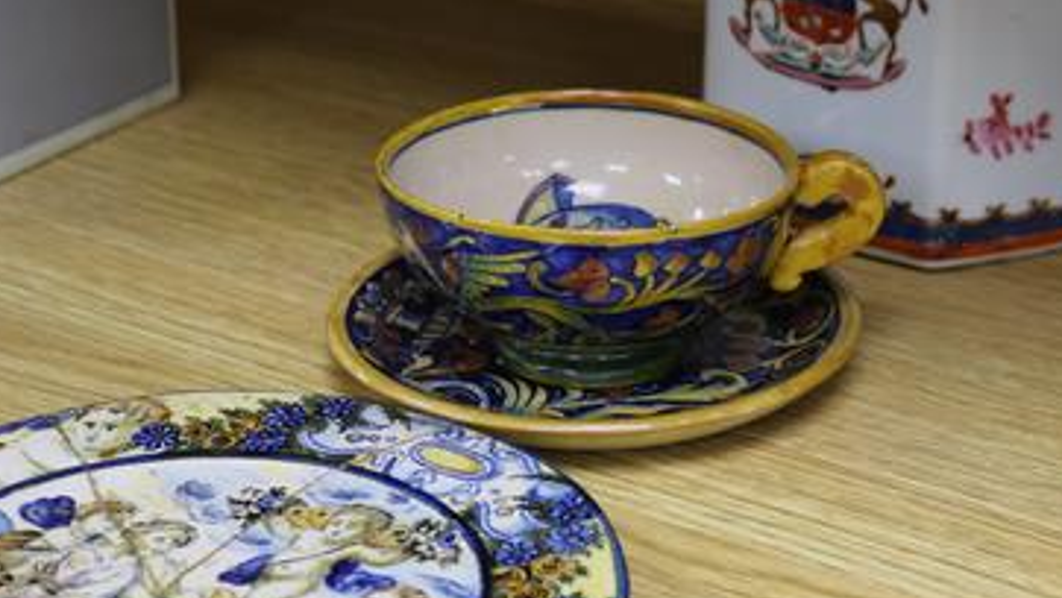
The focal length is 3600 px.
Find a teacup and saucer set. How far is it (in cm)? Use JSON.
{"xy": [605, 268], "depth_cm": 94.5}
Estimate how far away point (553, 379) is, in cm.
98.3
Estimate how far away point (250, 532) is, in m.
0.902
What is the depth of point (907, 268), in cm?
108.7
